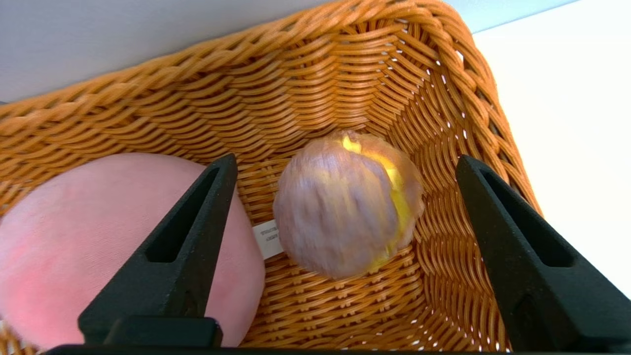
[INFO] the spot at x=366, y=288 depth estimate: 197 millimeters.
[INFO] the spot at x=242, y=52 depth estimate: 142 millimeters.
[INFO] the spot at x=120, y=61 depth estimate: 150 millimeters.
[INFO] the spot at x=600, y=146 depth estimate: 212 millimeters.
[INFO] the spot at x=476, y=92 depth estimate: 133 millimeters.
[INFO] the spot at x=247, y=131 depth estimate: 187 millimeters.
